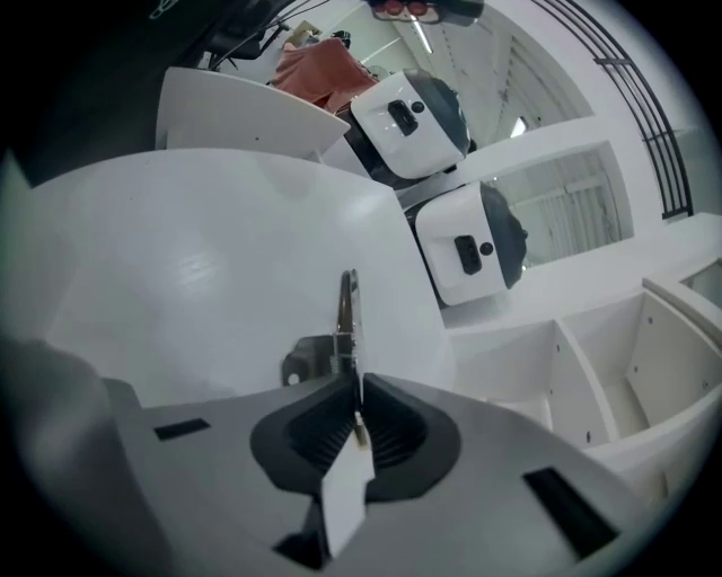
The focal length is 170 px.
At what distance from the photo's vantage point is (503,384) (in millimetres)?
318

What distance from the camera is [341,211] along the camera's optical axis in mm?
186

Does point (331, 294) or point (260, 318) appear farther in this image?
point (331, 294)

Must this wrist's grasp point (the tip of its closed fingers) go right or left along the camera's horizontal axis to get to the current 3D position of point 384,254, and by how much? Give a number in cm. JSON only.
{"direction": "right", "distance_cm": 3.6}

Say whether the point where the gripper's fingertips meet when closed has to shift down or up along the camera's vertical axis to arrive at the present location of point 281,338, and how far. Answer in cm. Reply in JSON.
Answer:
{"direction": "up", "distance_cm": 1.9}

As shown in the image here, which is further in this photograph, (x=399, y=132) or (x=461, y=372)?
(x=399, y=132)

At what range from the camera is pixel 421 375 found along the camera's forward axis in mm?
246

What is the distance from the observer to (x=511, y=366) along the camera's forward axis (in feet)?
0.973

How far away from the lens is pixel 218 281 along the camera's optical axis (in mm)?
83

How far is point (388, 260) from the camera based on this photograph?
0.245 m

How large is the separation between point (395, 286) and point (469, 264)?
55.6 centimetres

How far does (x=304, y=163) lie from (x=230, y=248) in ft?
0.420

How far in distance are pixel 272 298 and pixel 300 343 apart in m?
0.037

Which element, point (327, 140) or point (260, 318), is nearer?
point (260, 318)

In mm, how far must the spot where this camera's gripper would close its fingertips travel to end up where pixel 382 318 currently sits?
101

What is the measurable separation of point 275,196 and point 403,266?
214 mm

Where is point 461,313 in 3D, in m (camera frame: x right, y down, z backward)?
(0.561, 0.140, -0.886)

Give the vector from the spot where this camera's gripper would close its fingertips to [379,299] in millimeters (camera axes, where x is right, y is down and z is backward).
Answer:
(26, -41, -98)

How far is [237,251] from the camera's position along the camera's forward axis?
9.5 cm

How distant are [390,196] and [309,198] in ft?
0.724

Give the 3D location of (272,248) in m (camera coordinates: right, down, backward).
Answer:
(-0.068, -0.030, -0.115)

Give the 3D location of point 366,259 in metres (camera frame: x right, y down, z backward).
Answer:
(0.003, -0.036, -0.201)

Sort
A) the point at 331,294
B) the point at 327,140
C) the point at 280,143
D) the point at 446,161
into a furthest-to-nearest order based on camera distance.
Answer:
the point at 446,161 → the point at 327,140 → the point at 280,143 → the point at 331,294

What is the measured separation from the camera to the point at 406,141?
1.915ft

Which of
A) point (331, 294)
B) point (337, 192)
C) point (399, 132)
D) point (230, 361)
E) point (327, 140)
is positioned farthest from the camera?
point (399, 132)

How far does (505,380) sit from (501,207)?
23.50 inches

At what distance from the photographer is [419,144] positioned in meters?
0.578
